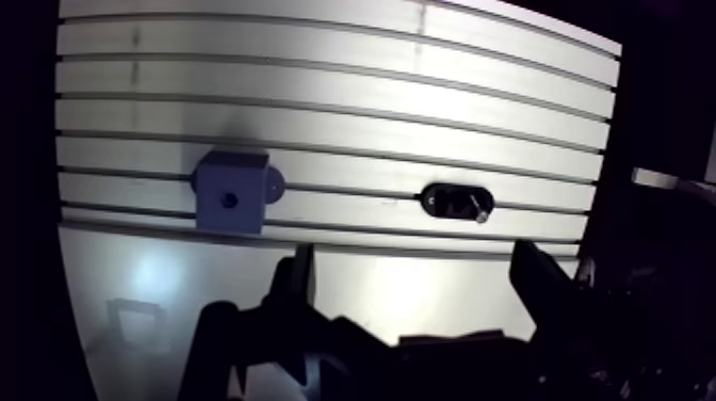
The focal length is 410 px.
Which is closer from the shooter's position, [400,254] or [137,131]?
[137,131]

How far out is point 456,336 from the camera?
1.958 ft

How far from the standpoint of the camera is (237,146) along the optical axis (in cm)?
48.4

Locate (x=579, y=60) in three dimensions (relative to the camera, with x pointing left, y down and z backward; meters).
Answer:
(-0.339, -0.207, -0.488)

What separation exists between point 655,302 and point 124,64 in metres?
2.81

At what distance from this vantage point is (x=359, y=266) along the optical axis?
54.1 centimetres

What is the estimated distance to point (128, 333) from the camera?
53.8 centimetres

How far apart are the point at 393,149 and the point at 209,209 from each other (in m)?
0.23

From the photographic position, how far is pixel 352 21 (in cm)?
45.0

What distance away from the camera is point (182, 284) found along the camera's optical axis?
52.1cm

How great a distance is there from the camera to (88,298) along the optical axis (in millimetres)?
513

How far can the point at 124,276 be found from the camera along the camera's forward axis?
509 mm

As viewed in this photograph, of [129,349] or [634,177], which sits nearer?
[129,349]

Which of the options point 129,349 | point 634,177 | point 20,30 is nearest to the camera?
point 20,30

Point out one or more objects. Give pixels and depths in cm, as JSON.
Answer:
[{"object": "bolt", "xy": [482, 217], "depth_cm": 51.5}, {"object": "black oval holder", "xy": [432, 199], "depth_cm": 51.9}, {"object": "bench", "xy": [352, 128], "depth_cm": 49.1}, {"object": "blue-grey block", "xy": [229, 192], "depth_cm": 43.0}]

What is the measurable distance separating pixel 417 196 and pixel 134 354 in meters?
0.49

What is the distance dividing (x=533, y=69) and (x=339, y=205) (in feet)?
1.05

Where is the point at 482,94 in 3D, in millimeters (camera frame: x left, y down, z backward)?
(-180, -143, -494)
